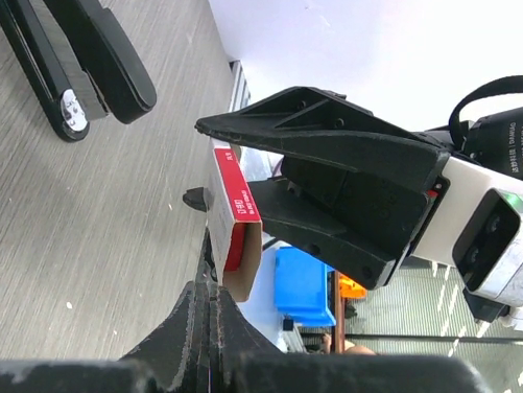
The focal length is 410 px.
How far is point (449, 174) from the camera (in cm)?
21.2
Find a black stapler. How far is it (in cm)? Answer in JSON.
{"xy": [81, 64], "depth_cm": 25.1}
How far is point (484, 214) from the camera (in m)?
0.197
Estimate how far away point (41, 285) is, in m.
0.259
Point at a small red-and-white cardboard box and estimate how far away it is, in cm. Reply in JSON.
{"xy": [234, 221], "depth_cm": 14.5}
